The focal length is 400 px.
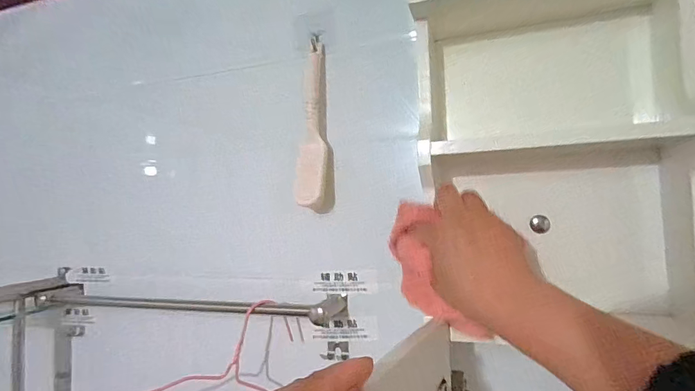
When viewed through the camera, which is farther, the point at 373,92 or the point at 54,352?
the point at 54,352

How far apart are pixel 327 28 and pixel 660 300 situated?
0.485m

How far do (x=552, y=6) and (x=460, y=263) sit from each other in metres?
0.337

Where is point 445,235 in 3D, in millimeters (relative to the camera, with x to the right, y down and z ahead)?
(79, 32, 322)

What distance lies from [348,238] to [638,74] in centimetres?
36.7

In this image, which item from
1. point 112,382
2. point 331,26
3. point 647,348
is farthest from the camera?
point 112,382

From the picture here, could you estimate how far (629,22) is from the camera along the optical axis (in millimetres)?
411

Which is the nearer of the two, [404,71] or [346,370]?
[346,370]

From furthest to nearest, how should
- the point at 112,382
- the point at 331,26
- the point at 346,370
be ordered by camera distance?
the point at 112,382 > the point at 331,26 > the point at 346,370

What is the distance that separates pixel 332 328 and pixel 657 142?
415 mm

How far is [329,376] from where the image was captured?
0.611 feet

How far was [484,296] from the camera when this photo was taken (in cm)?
30.0

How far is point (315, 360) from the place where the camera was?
523 mm

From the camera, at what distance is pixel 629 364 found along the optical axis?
0.224 metres

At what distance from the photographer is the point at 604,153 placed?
420mm

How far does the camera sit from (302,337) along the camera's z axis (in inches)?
20.93

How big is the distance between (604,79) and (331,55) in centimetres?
32.2

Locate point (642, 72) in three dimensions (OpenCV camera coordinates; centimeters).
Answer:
(30.5, -12.7, 41.4)

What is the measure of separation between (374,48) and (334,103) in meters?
0.085

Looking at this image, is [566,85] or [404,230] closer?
[404,230]

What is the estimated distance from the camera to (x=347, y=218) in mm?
519

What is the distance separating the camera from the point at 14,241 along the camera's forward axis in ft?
3.239

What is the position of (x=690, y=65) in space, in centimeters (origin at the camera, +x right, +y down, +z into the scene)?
(29.9, -11.3, 34.9)
